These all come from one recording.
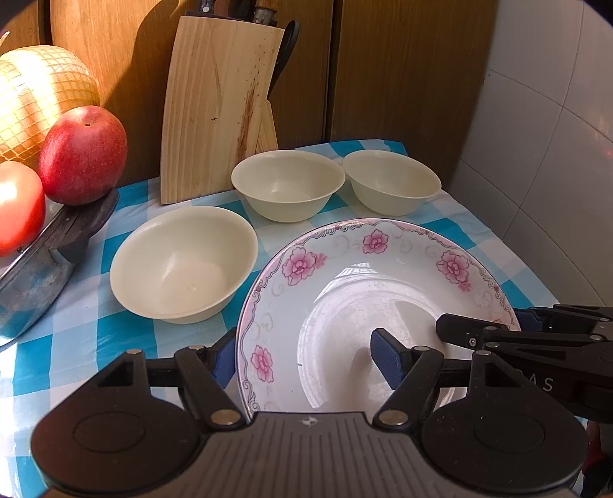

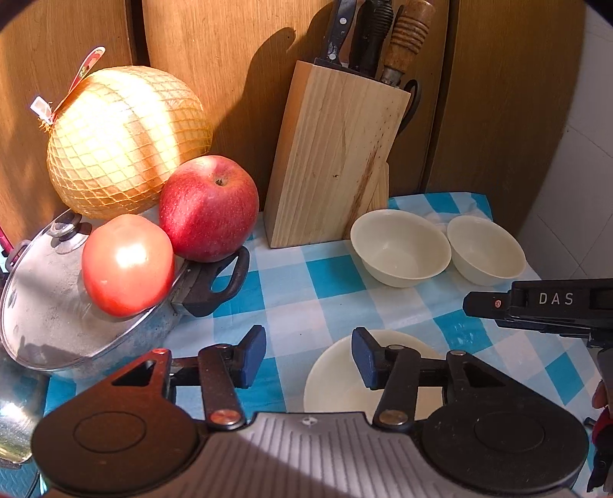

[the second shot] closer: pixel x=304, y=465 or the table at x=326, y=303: pixel x=304, y=465
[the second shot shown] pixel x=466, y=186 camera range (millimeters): 442
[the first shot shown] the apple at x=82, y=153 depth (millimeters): 146
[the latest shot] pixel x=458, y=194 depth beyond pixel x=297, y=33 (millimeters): 209
